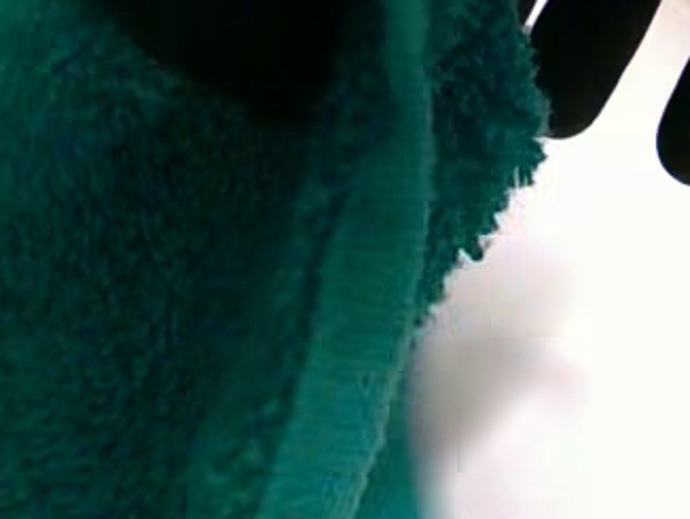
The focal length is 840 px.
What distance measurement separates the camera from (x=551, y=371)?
0.765 ft

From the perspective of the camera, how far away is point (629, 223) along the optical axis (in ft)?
1.017

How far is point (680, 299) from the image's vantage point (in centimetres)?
29.4

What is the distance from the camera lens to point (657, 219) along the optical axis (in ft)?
1.064

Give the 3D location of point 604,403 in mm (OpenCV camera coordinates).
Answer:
(74, 41, 236)

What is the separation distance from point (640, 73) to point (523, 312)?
0.238 metres

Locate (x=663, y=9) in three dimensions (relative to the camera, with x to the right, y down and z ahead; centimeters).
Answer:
(21.7, -17.0, 53.5)

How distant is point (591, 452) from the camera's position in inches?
8.68

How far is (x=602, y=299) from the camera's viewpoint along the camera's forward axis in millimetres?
268

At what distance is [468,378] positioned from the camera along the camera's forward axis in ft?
0.705

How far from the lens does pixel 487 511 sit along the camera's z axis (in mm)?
192

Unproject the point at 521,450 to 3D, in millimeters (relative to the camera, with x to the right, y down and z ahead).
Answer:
(44, 47, 209)

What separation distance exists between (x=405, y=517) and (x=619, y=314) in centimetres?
12.1

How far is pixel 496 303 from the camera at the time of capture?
0.240 meters
